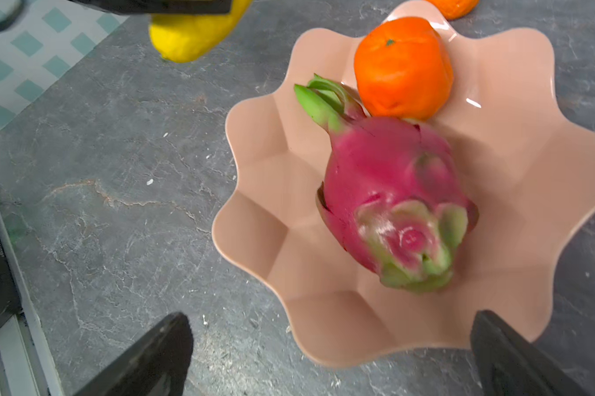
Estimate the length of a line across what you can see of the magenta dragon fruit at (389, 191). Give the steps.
Real size ≈ 15.2 cm
Opposite edges: (344, 88), (433, 290)
Apparent size = √((433 − 344)² + (290 − 88)²) = 221 px
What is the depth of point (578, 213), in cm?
15.7
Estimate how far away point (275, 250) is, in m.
0.211
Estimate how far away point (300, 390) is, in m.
0.204
